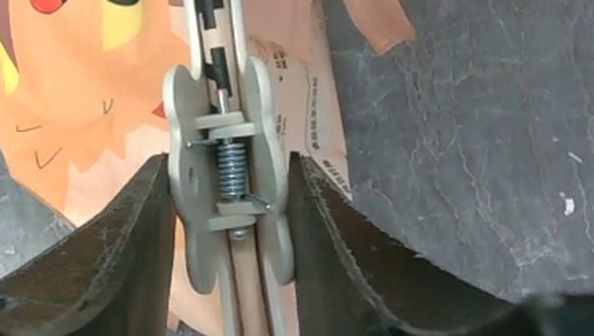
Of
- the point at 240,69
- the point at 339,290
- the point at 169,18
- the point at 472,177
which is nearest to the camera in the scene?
the point at 339,290

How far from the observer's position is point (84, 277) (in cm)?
8.5

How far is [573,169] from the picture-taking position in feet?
1.126

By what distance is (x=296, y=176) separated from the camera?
13.3 cm

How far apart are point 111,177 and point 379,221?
15.4 cm

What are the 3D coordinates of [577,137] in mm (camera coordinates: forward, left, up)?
(344, -134, 16)

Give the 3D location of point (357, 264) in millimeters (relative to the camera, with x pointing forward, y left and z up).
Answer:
(91, -7, -12)

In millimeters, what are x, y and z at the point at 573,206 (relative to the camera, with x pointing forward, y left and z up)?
(343, -130, -17)

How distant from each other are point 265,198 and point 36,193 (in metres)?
0.089

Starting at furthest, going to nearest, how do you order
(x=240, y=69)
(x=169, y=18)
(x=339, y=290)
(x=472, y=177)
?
(x=472, y=177)
(x=169, y=18)
(x=240, y=69)
(x=339, y=290)

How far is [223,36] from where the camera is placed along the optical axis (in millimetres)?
149

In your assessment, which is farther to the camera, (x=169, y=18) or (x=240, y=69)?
(x=169, y=18)

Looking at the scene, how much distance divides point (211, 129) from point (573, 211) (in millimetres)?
250

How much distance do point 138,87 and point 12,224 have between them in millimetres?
125

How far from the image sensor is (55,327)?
0.212ft

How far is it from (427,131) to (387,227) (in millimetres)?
49

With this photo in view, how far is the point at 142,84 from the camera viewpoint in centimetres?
20.1

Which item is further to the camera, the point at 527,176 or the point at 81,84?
the point at 527,176

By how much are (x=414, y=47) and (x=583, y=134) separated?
93 mm

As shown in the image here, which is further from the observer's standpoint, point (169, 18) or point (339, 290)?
point (169, 18)

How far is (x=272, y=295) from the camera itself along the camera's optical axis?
6.01 inches

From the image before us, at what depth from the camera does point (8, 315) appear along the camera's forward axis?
2.75 inches

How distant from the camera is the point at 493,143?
33.5 cm
